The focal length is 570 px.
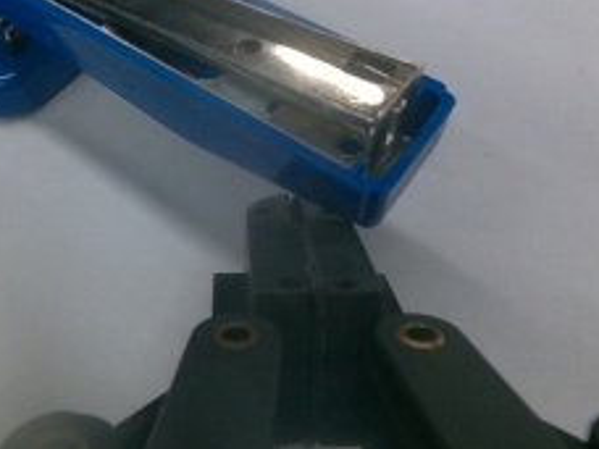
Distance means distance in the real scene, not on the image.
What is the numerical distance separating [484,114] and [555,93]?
0.064 ft

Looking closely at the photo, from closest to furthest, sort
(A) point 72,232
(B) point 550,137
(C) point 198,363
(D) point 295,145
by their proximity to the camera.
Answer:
(C) point 198,363, (D) point 295,145, (A) point 72,232, (B) point 550,137

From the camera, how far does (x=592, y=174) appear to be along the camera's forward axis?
13.2 centimetres

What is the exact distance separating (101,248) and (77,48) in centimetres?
3.9

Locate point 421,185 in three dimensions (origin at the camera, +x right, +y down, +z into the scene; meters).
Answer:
(0.026, -0.009, 0.127)

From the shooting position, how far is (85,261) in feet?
0.36

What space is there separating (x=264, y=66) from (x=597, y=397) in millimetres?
83

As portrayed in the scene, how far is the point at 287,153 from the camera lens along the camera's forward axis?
0.09 metres

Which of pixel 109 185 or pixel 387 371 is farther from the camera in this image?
pixel 109 185

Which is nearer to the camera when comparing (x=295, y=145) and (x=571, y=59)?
(x=295, y=145)

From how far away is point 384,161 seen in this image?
0.09 meters

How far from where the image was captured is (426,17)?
15.1cm

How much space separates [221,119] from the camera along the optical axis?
9.4cm

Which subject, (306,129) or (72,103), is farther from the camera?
(72,103)

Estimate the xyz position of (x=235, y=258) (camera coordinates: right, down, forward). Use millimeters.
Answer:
(-13, 7, 114)

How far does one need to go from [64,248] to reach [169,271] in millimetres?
22

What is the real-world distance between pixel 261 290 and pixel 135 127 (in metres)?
0.07

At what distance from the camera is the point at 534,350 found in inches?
4.38

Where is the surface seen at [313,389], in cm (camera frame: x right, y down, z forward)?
(0.2, 2.2, 7.7)

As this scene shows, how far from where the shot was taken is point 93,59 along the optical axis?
10.3 cm

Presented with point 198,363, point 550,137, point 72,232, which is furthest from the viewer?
point 550,137

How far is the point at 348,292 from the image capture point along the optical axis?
2.97 inches

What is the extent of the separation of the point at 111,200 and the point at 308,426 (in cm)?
6.6
